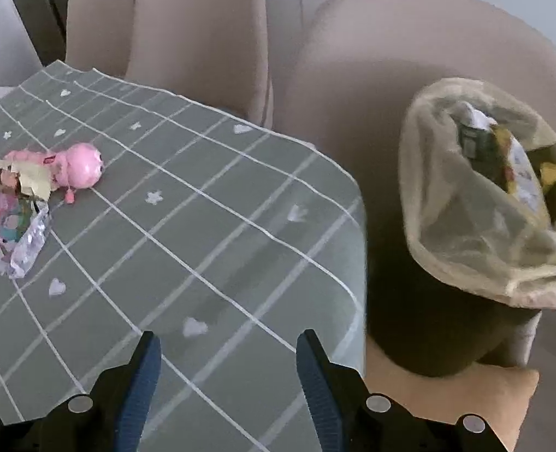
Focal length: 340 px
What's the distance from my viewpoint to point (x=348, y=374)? ~90mm.
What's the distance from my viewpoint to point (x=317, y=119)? ~350mm.
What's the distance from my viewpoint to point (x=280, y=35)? ~867mm.
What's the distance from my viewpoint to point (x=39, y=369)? ~157mm.
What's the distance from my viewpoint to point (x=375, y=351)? ~376mm.
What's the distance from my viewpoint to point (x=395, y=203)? ~371mm.
